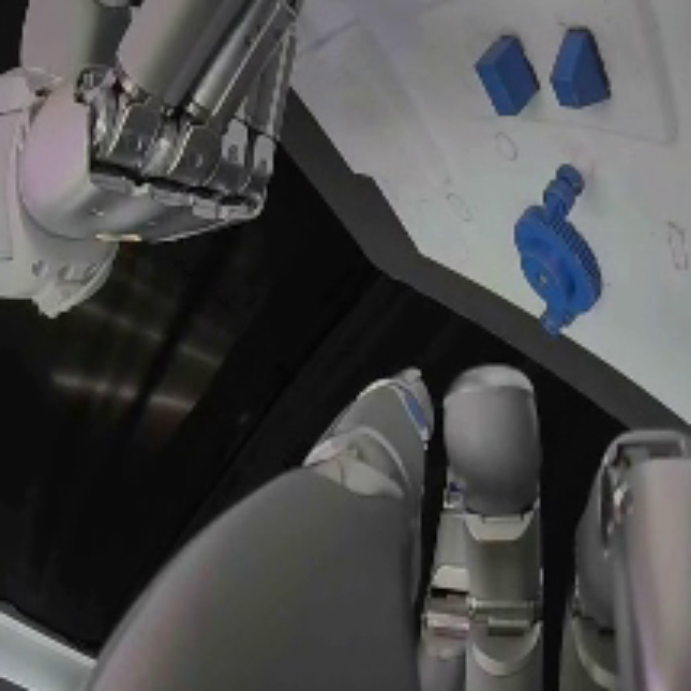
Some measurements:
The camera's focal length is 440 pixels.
### Check whether the distance from the camera to the surface at (477, 126) exceeds 10 cm. (yes/no)
yes

### Please report the distance between the lens and the gear. Don't guess: give unknown if it isn't shown.
24 cm

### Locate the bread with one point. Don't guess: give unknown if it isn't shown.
unknown

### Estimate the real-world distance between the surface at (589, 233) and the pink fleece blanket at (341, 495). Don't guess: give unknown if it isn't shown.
unknown

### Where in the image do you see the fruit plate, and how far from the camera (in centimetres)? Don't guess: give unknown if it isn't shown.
unknown

